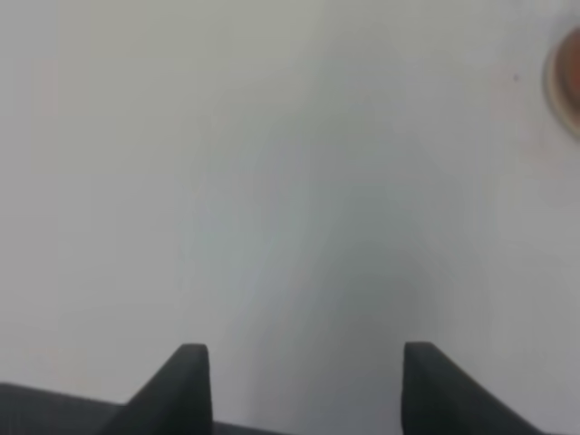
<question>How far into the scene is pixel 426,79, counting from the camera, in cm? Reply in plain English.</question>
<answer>By my estimate, pixel 426,79 is 39.2 cm from the camera.</answer>
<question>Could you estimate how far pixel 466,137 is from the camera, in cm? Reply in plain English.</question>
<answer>In this image, the depth of pixel 466,137 is roughly 38.1 cm.</answer>
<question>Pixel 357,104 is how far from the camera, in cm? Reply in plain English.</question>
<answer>The distance between the lens and pixel 357,104 is 38.8 cm.</answer>
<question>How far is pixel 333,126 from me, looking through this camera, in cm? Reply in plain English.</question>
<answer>Measured from the camera, pixel 333,126 is 38.3 cm away.</answer>
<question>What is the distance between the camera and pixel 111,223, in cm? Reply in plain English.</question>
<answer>The distance between the lens and pixel 111,223 is 36.6 cm.</answer>
